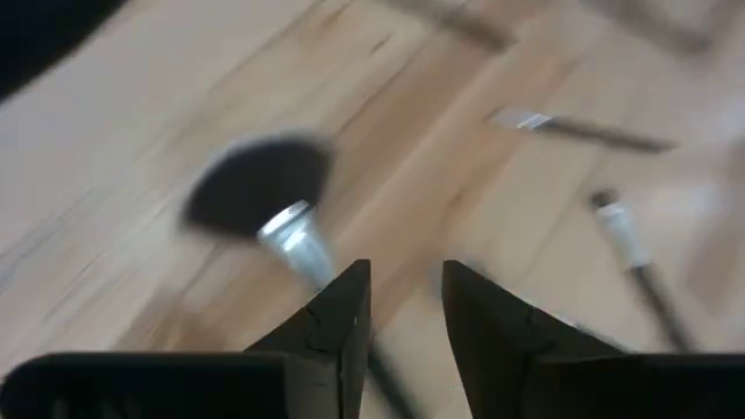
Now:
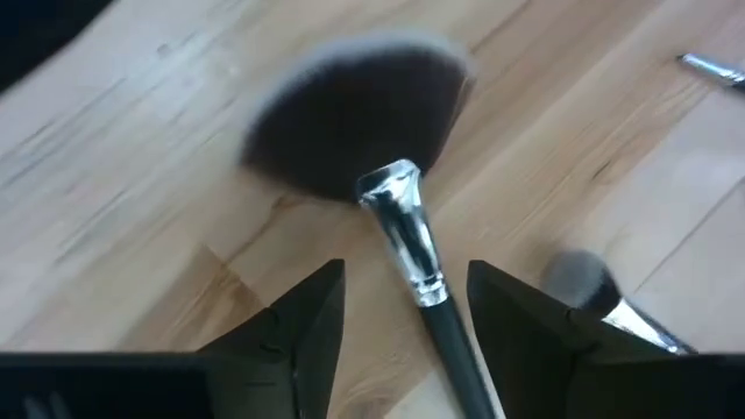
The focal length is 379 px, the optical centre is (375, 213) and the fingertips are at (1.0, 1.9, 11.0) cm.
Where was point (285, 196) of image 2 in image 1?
[213, 250]
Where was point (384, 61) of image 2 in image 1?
[271, 149]
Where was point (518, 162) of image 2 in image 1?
[387, 201]
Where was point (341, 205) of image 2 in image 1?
[253, 251]
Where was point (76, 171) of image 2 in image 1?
[64, 249]
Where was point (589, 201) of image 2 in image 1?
[454, 222]
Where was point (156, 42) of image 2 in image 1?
[120, 159]
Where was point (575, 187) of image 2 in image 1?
[439, 213]
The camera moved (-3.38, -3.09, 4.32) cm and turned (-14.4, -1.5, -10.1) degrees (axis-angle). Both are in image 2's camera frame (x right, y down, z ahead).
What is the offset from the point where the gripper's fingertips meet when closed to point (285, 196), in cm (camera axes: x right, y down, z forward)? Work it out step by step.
Match in image 1: (213, 250)
Lens distortion: small
With the camera's turn undone = (213, 250) rotated by (14.4, 1.5, 10.1) degrees = (227, 126)
Shift in y = 126 − 196 = -70 px
Pixels from centre = 126 − 213 = -87 px
Depth = (focal length × move down − pixels from centre × move ahead) ÷ shift = (379 × (-3.09) − (-87) × 4.32) ÷ (-70) = (-1171.11 − (-375.84)) ÷ (-70) = -795.27 ÷ (-70) = 11.4 cm
Right of the camera = (x − centre x) × depth ÷ focal length = (285 − 375) × 11.4 ÷ 379 = -2.7 cm
Down from the camera = (y − centre y) × depth ÷ focal length = (196 − 213) × 11.4 ÷ 379 = -0.5 cm
From the fingertips = (right, down, depth) − fingertips = (-2.7, -0.5, 11.4) − (1.0, 1.9, 11.0) = (-3.7, -2.4, 0.4) cm
Is that point where the fingertips would close? no
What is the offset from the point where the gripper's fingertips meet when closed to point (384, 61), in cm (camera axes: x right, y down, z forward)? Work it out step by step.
Match in image 1: (271, 149)
Lens distortion: small
With the camera's turn undone = (271, 149) rotated by (14.4, 1.5, 10.1) degrees = (296, 27)
Shift in x = 296 − 384 = -88 px
Pixels from centre = 296 − 375 = -79 px
Depth = (focal length × move right − pixels from centre × move ahead) ÷ shift = (379 × (-3.38) − (-79) × 4.32) ÷ (-88) = (-1281.02 − (-341.28)) ÷ (-88) = -939.74 ÷ (-88) = 10.7 cm
Right of the camera = (x − centre x) × depth ÷ focal length = (384 − 375) × 10.7 ÷ 379 = 0.3 cm
Down from the camera = (y − centre y) × depth ÷ focal length = (61 − 213) × 10.7 ÷ 379 = -4.3 cm
From the fingertips = (right, down, depth) − fingertips = (0.3, -4.3, 10.7) − (1.0, 1.9, 11.0) = (-0.7, -6.2, -0.3) cm
Is that point where the fingertips would close? no
